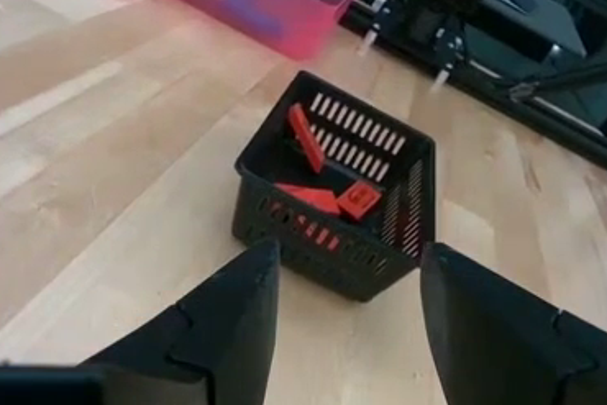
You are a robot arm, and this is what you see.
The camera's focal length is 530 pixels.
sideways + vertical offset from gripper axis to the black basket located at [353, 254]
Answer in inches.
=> right 0.7 and down 3.2
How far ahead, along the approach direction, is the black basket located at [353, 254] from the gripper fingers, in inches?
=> 5.9
